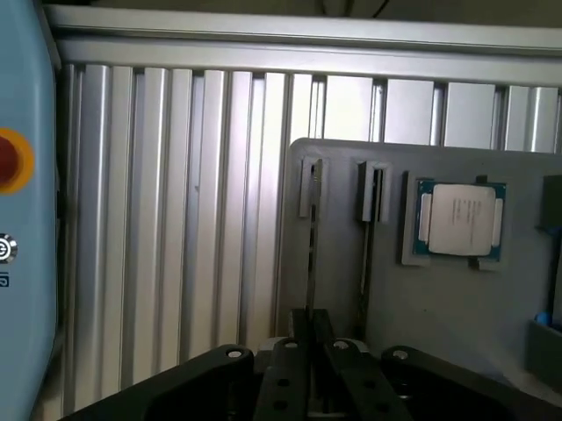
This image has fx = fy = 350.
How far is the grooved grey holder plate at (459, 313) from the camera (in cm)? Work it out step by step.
True size ≈ 16.9 cm
Edge pixels: (283, 237), (548, 268)
Apparent size = √((548 - 283)² + (268 - 237)²) = 267 px
Distance from the camera = focal length · true size / apparent size = 350 · 16.9 / 267 = 22.2 cm
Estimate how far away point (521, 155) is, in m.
0.215
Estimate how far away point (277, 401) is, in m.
0.078
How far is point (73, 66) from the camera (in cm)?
23.2
